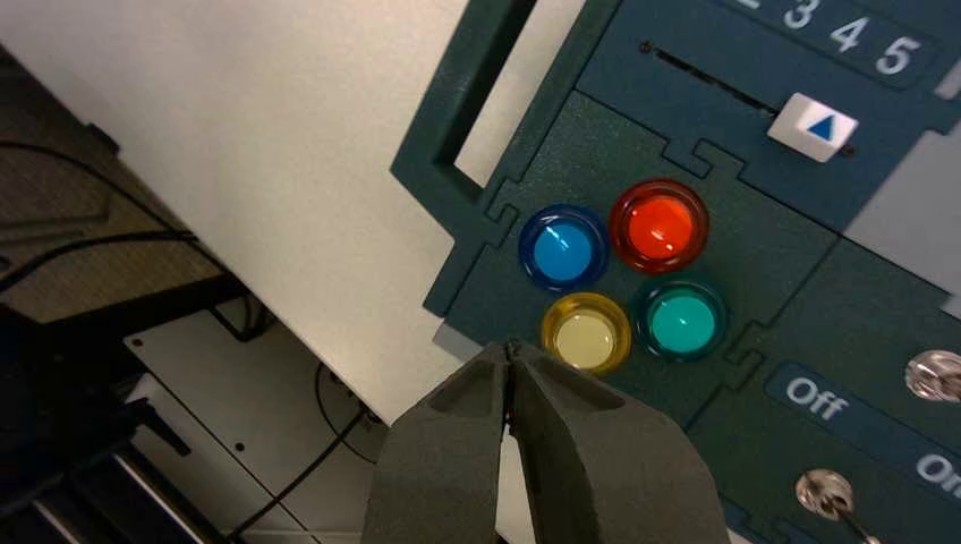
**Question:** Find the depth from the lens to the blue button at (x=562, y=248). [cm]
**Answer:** 16.9 cm.

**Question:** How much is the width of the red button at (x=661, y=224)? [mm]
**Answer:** 32 mm.

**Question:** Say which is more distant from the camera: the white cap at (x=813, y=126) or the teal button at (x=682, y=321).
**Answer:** The teal button.

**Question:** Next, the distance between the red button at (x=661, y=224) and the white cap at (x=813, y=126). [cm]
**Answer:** 4.9 cm.

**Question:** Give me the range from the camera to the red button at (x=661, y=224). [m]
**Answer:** 0.159 m.

